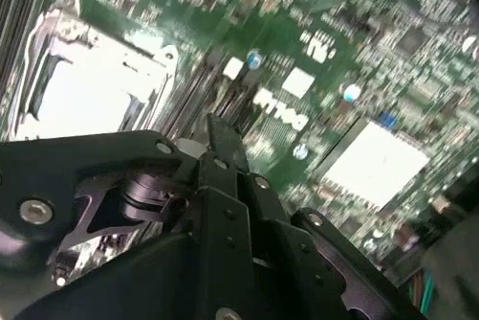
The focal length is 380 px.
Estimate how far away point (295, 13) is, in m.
0.186
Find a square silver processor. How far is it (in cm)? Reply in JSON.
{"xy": [372, 164], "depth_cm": 21.2}
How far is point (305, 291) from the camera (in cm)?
7.9
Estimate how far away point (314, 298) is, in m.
0.078
